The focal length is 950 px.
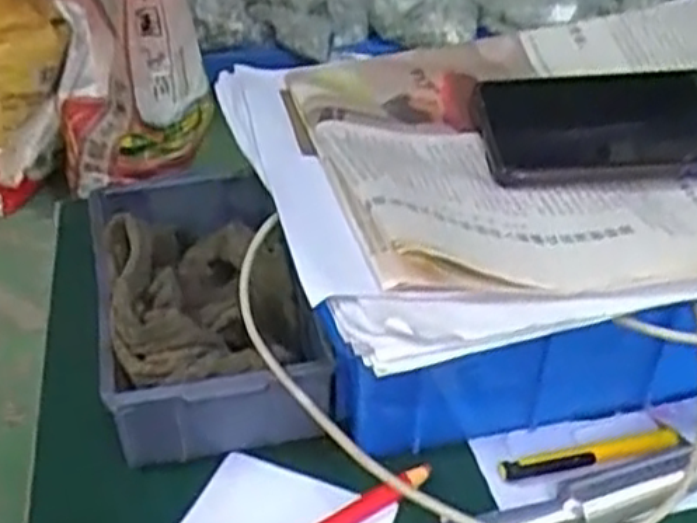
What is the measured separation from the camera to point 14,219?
6.282ft

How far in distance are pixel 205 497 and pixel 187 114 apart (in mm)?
1364

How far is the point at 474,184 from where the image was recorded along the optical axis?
1.281 ft

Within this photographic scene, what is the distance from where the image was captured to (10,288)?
5.382 ft

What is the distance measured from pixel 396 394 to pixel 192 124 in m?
1.390

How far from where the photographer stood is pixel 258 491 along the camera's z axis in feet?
1.328

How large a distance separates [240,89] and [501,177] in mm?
144

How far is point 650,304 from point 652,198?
64 millimetres

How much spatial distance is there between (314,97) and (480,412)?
0.164 meters

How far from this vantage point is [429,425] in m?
0.406

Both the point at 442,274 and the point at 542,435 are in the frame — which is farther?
the point at 542,435

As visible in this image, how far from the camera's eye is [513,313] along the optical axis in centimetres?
33.2

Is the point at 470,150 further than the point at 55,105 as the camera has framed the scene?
No

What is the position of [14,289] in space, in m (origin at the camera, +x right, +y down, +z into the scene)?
(-0.575, 0.049, 1.626)

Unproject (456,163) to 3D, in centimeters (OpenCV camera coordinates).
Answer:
(4.6, -4.2, 40.5)

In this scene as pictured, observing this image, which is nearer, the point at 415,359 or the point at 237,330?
the point at 415,359

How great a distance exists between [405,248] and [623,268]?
89 millimetres

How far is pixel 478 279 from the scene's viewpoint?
33.4cm

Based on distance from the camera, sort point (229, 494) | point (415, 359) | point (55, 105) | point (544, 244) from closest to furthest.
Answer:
point (415, 359) < point (544, 244) < point (229, 494) < point (55, 105)

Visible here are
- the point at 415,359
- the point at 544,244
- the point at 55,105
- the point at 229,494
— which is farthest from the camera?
the point at 55,105

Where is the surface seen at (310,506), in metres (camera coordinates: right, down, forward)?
(-0.016, 0.103, 0.395)

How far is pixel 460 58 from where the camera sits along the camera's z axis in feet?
1.565

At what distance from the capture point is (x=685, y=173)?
40.2 centimetres
